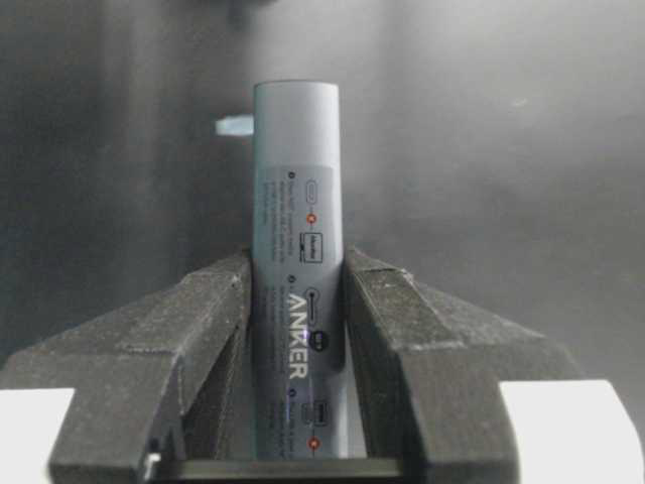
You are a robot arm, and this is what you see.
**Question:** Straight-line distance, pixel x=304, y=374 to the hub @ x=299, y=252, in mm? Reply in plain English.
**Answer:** distance from pixel x=304, y=374 to the hub @ x=299, y=252 is roughly 28 mm

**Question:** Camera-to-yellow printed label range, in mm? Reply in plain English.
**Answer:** I can't find the yellow printed label in this picture.

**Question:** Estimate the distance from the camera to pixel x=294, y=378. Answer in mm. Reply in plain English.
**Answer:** Relative to the camera, pixel x=294, y=378 sits at a depth of 146 mm.

